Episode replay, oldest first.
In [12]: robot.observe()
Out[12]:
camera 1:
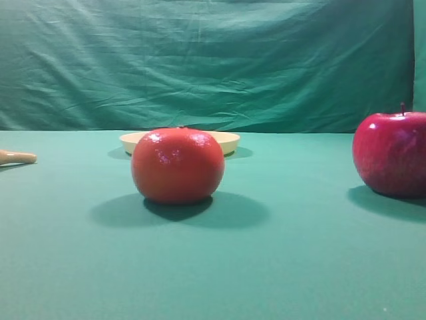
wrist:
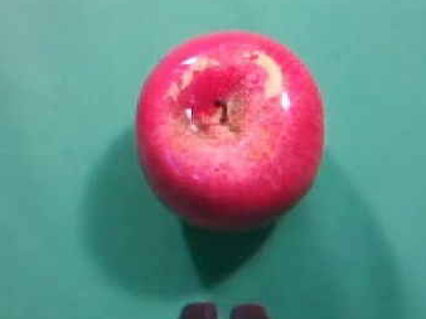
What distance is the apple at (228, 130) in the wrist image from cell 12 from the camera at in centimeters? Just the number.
22.9

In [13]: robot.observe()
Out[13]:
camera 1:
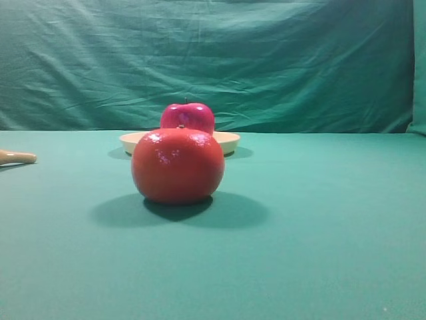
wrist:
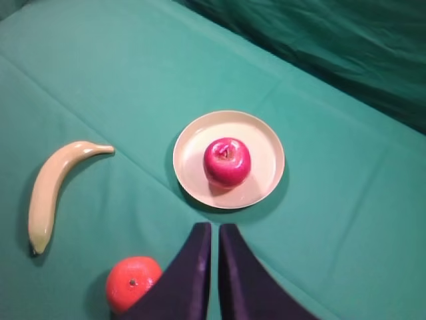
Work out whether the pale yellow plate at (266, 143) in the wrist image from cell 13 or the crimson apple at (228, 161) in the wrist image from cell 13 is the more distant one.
pale yellow plate

